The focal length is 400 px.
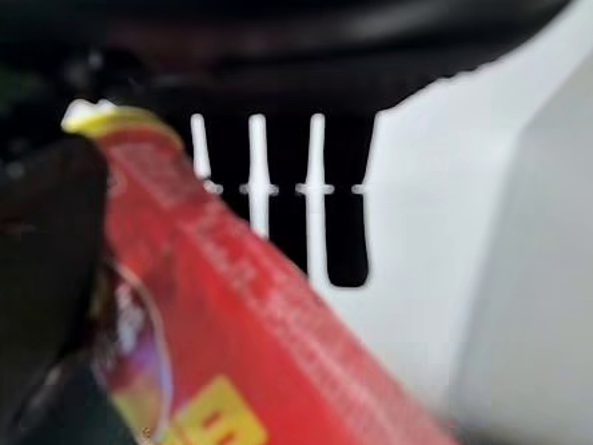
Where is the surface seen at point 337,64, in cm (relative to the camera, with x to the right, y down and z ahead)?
(0.7, -2.9, 7.2)

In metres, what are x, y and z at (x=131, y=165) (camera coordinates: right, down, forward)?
(-0.036, -0.013, 0.086)

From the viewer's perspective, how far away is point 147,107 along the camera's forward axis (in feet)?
0.273

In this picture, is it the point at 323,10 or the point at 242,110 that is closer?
the point at 323,10

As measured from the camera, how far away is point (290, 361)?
8.1 centimetres

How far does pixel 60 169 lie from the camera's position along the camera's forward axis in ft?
0.225

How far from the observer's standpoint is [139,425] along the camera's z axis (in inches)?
3.30

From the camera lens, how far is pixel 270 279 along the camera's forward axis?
0.089 m

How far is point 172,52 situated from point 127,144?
0.104ft

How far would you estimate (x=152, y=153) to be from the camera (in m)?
0.090

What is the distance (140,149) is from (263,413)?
0.062 m

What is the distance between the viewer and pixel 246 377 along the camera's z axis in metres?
0.080

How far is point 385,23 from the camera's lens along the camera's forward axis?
2.50 inches

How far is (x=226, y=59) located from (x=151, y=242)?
40 mm

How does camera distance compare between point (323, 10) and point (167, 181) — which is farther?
point (167, 181)

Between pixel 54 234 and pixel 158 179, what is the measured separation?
2.4cm

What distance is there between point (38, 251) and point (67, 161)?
0.018m

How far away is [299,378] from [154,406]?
2.9cm

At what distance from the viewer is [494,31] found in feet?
0.231

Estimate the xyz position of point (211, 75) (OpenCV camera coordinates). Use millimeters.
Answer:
(-15, -26, 69)
